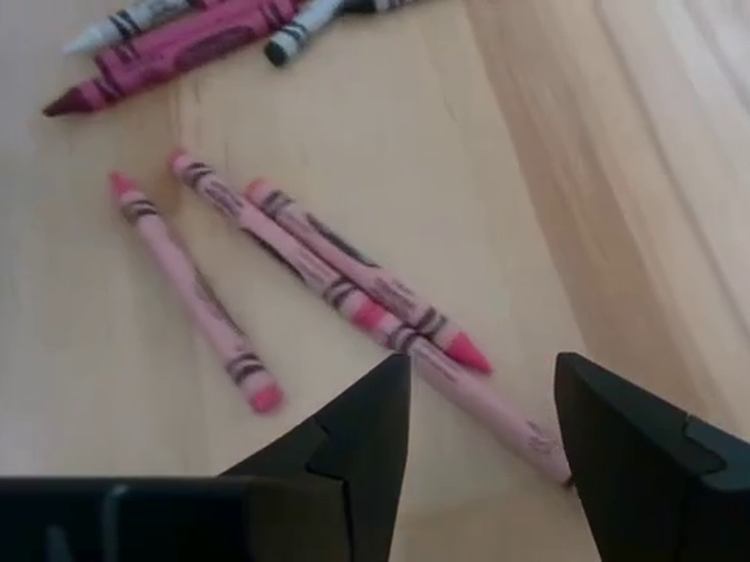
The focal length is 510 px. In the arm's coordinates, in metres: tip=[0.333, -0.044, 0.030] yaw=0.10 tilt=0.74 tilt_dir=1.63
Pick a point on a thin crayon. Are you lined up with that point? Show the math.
Thin crayon: at (463, 389)
Where the gripper would land if lowered vertically: (473, 396)
Error right in the picture ≈ -0.003 m
Error up in the picture ≈ 0.002 m
Picture right, in the arm's axes = (cos(yaw), sin(yaw)) = (cos(0.10), sin(0.10)) = (0.995, 0.100)
Picture up, in the arm's axes = (-sin(yaw), cos(yaw)) = (-0.100, 0.995)
Move = error right × picture right + error up × picture up = -0.003 × (0.995, 0.100) + 0.002 × (-0.100, 0.995) = (-0.003, 0.002) m
New position = tip + move = (0.333, -0.044) + (-0.003, 0.002) = (0.330, -0.042) m
Length of the move = √((-0.003)² + 0.002²) = 0.004 m
Lined up (within 0.02 m)? 0.004 < 0.02, so yes
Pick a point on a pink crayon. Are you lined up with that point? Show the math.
Pink crayon: at (253, 381)
Where the gripper would land if lowered vertically: (473, 396)
Error right in the picture ≈ -0.061 m
Error up in the picture ≈ 0.003 m
Picture right, in the arm's axes = (cos(yaw), sin(yaw)) = (cos(0.10), sin(0.10)) = (0.995, 0.100)
Picture up, in the arm's axes = (-sin(yaw), cos(yaw)) = (-0.100, 0.995)
Move = error right × picture right + error up × picture up = -0.061 × (0.995, 0.100) + 0.003 × (-0.100, 0.995) = (-0.061, -0.003) m
New position = tip + move = (0.333, -0.044) + (-0.061, -0.003) = (0.272, -0.047) m
Length of the move = √((-0.061)² + (-0.003)²) = 0.061 m
Lined up (within 0.02 m)? 0.061 ≥ 0.02, so no
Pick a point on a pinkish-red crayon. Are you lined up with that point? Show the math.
Pinkish-red crayon: at (205, 41)
Where the gripper would land if lowered vertically: (473, 396)
Error right in the picture ≈ -0.092 m
Error up in the picture ≈ 0.120 m
Picture right, in the arm's axes = (cos(yaw), sin(yaw)) = (cos(0.10), sin(0.10)) = (0.995, 0.100)
Picture up, in the arm's axes = (-sin(yaw), cos(yaw)) = (-0.100, 0.995)
Move = error right × picture right + error up × picture up = -0.092 × (0.995, 0.100) + 0.120 × (-0.100, 0.995) = (-0.104, 0.110) m
New position = tip + move = (0.333, -0.044) + (-0.104, 0.110) = (0.229, 0.066) m
Length of the move = √((-0.104)² + 0.110²) = 0.151 m
Lined up (within 0.02 m)? 0.151 ≥ 0.02, so no
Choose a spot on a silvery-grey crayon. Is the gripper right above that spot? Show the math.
Silvery-grey crayon: at (289, 41)
Where the gripper would land if lowered vertically: (473, 396)
Error right in the picture ≈ -0.062 m
Error up in the picture ≈ 0.122 m
Picture right, in the arm's axes = (cos(yaw), sin(yaw)) = (cos(0.10), sin(0.10)) = (0.995, 0.100)
Picture up, in the arm's axes = (-sin(yaw), cos(yaw)) = (-0.100, 0.995)
Move = error right × picture right + error up × picture up = -0.062 × (0.995, 0.100) + 0.122 × (-0.100, 0.995) = (-0.074, 0.115) m
New position = tip + move = (0.333, -0.044) + (-0.074, 0.115) = (0.259, 0.071) m
Length of the move = √((-0.074)² + 0.115²) = 0.137 m
Lined up (within 0.02 m)? 0.137 ≥ 0.02, so no
